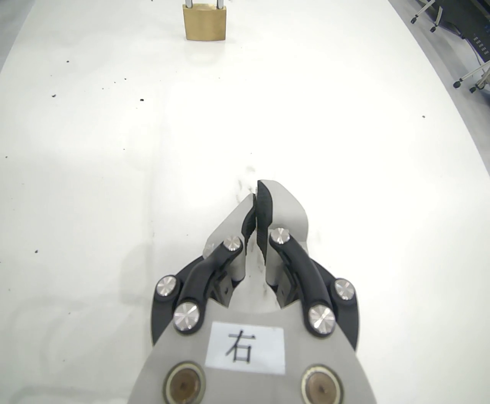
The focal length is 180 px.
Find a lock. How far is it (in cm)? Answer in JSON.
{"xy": [204, 20], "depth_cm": 18.1}
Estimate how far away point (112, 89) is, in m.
0.17
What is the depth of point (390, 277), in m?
0.16
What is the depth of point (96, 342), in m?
0.11
